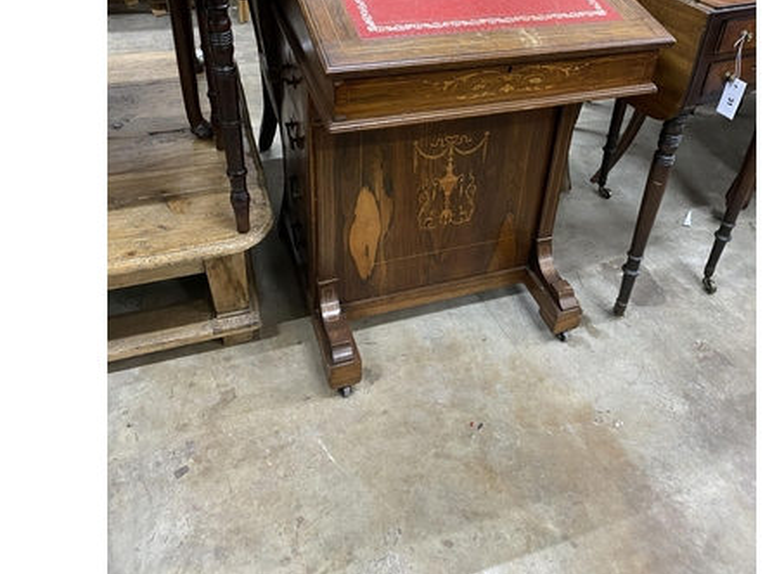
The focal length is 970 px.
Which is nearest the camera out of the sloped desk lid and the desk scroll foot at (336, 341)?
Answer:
sloped desk lid
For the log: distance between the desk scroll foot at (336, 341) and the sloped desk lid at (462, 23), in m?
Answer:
0.60
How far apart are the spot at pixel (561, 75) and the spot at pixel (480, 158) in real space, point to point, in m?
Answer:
0.31
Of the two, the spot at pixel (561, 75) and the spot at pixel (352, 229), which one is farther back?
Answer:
spot at pixel (352, 229)
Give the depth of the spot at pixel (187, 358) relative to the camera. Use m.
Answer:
1.68
